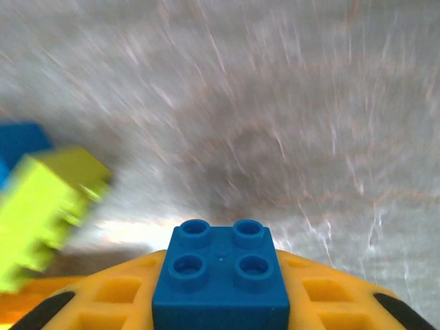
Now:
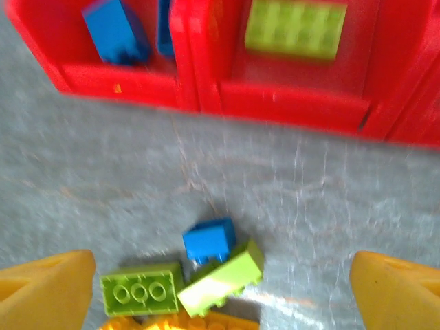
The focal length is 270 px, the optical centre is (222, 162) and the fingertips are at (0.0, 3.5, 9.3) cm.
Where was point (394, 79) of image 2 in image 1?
out of view
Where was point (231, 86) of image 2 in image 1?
out of view
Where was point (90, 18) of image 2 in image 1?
out of view
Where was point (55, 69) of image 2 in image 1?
out of view
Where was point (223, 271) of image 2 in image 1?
[10, 208]
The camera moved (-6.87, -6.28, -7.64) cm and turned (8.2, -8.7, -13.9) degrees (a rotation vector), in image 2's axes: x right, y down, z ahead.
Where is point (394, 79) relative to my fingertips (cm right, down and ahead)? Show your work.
Same point in image 1: out of view, so can't triangulate
Depth ~ 13.8 cm
Right of the camera = (x - centre x) * depth / focal length = (394 - 222) * 13.8 / 270 = 8.8 cm
Down from the camera = (y - centre y) * depth / focal length = (79 - 162) * 13.8 / 270 = -4.2 cm
From the fingertips = (right, down, depth) - fingertips = (8.8, -4.2, 13.8) - (0.0, 3.5, 9.3) = (8.8, -7.7, 4.5) cm
If I closed now, would that point be between the fingertips? no
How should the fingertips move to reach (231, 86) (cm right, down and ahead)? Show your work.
Same point in image 1: out of view, so can't triangulate
Depth ~ 16.7 cm
Right of the camera = (x - centre x) * depth / focal length = (231 - 222) * 16.7 / 270 = 0.6 cm
Down from the camera = (y - centre y) * depth / focal length = (86 - 162) * 16.7 / 270 = -4.7 cm
From the fingertips = (right, down, depth) - fingertips = (0.6, -4.7, 16.7) - (0.0, 3.5, 9.3) = (0.6, -8.2, 7.4) cm
If I closed now, would that point be between the fingertips? no
